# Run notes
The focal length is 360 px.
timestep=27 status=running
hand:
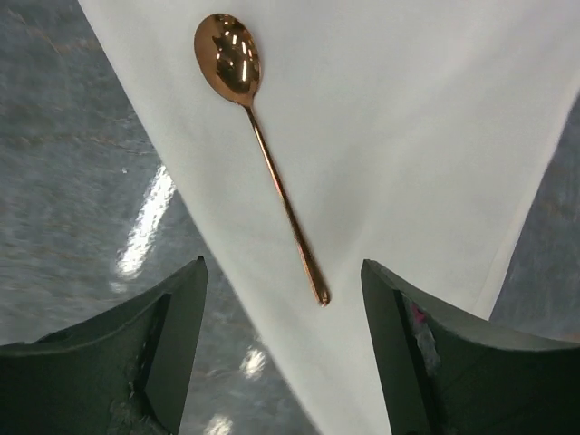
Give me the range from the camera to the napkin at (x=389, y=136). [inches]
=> Approx. 9.8 inches
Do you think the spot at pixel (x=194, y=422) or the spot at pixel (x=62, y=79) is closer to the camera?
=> The spot at pixel (x=62, y=79)
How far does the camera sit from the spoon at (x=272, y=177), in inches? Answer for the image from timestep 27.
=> Approx. 10.0 inches
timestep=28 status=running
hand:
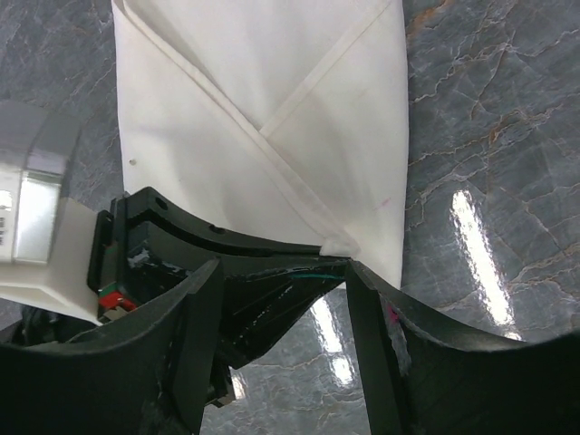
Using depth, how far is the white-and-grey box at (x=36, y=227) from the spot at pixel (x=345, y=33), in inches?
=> Approx. 8.7 inches
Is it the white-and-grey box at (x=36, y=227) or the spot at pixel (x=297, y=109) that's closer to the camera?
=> The white-and-grey box at (x=36, y=227)
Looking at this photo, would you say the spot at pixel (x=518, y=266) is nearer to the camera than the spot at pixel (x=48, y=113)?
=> No
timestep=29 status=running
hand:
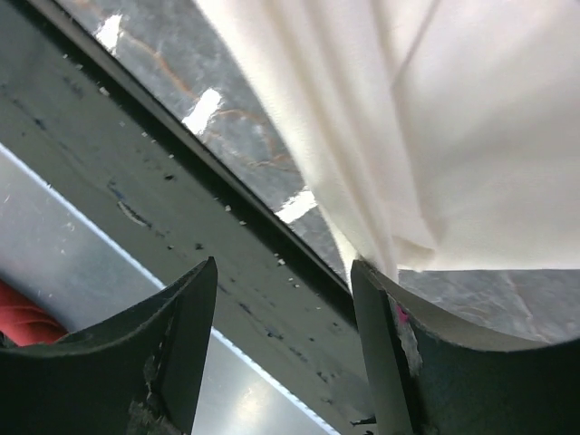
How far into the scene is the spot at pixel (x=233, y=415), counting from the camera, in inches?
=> Approx. 15.6 inches
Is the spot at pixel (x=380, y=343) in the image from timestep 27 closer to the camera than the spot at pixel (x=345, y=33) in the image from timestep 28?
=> Yes
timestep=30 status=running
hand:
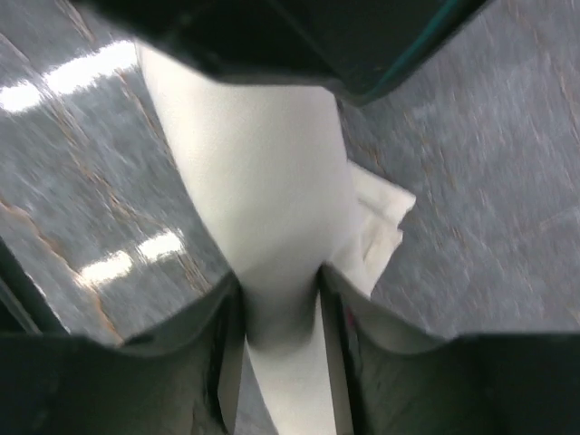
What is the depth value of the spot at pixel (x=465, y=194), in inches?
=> Approx. 6.5 inches
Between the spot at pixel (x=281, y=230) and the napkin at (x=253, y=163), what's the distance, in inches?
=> Approx. 1.0 inches
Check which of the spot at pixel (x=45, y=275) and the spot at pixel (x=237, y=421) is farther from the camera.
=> The spot at pixel (x=45, y=275)
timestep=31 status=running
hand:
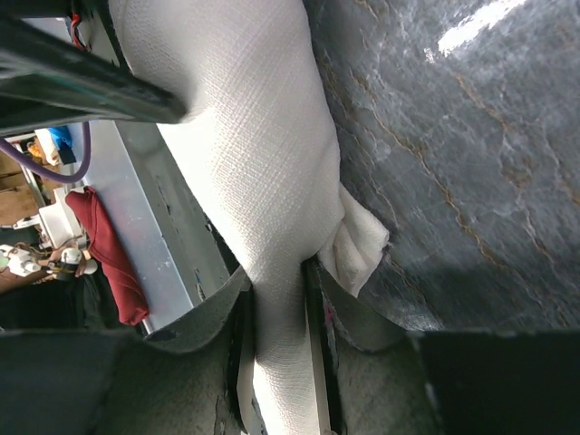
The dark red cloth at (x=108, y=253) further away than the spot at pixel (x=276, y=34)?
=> Yes
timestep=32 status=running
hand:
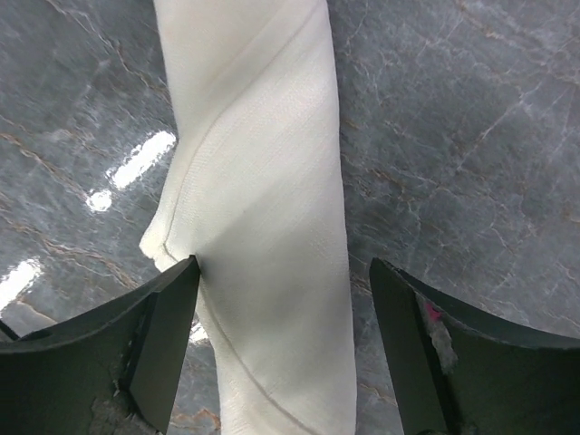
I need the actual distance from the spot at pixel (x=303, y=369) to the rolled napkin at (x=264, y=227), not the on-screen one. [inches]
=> Approx. 2.5 inches
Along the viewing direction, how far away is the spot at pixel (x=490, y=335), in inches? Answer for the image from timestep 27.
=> Approx. 2.8 inches
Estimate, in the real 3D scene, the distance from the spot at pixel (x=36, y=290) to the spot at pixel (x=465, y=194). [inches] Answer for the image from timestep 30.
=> Approx. 7.6 inches
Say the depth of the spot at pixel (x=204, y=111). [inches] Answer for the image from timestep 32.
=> Approx. 5.4 inches
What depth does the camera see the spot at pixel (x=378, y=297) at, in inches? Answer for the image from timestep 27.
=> Approx. 4.9 inches
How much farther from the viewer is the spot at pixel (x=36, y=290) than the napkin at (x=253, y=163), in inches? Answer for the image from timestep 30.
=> Approx. 1.4 inches
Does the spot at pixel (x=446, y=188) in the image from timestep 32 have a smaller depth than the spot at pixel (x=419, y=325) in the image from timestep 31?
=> No
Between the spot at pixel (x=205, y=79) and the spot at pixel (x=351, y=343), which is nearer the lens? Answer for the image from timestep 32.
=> The spot at pixel (x=205, y=79)
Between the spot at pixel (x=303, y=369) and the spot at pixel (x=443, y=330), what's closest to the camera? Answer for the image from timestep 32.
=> The spot at pixel (x=443, y=330)
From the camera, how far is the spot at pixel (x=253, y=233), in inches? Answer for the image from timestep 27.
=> Approx. 10.2 inches
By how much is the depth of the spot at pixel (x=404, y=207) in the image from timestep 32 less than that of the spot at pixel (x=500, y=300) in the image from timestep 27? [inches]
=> 4.3 inches
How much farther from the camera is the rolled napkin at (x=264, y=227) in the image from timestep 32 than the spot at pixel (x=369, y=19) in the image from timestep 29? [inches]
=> 1.1 inches
